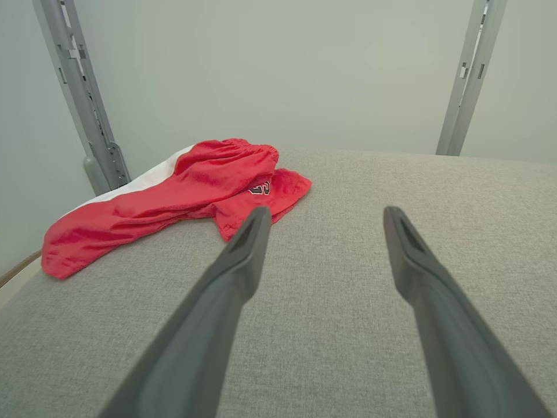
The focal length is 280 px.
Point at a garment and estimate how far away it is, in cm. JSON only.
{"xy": [218, 179], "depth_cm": 32.9}
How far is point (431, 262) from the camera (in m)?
0.078
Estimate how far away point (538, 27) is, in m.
0.657
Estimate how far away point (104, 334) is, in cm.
20.9
